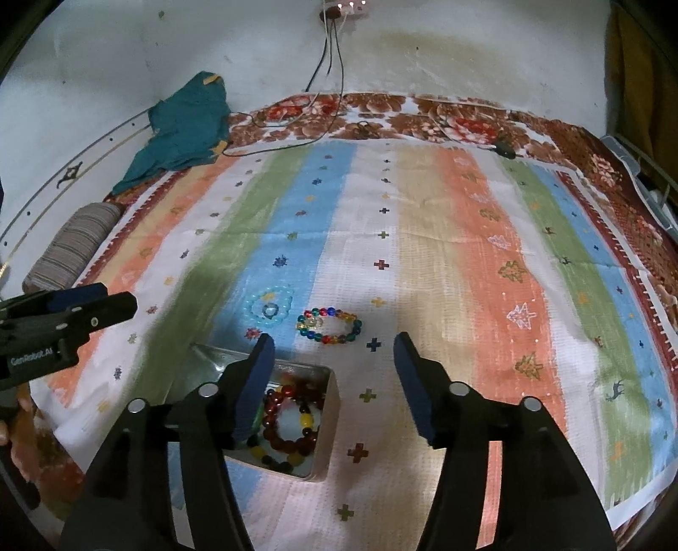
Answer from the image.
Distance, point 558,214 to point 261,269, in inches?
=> Point 558,214 and point 261,269 sit about 23.6 in from each other.
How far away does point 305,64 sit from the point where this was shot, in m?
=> Point 305,64 has a depth from the camera of 0.738 m.
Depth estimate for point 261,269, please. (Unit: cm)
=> The estimated depth of point 261,269 from the camera is 36.4 cm.
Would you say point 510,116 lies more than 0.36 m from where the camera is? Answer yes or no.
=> yes
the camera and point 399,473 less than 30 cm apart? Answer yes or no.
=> yes
